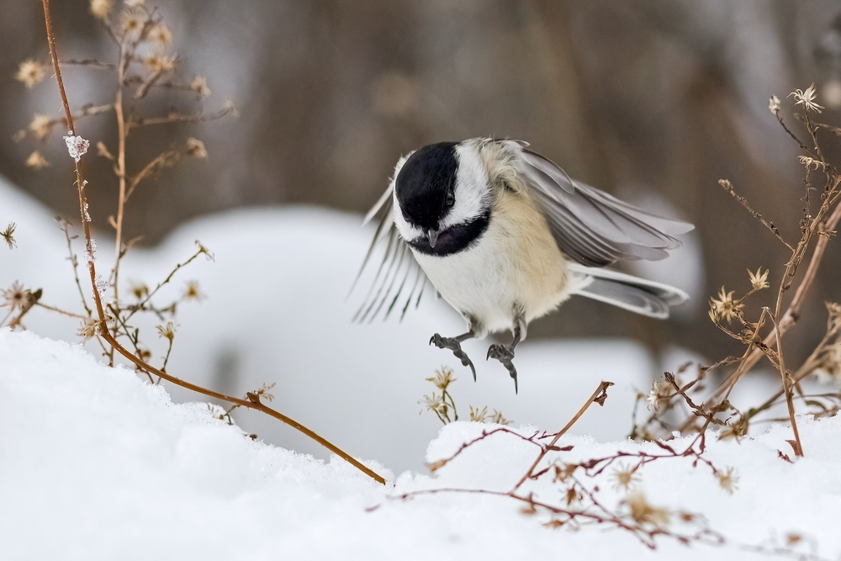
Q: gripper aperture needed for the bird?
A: 8.7 centimetres
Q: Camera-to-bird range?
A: 20.0 centimetres
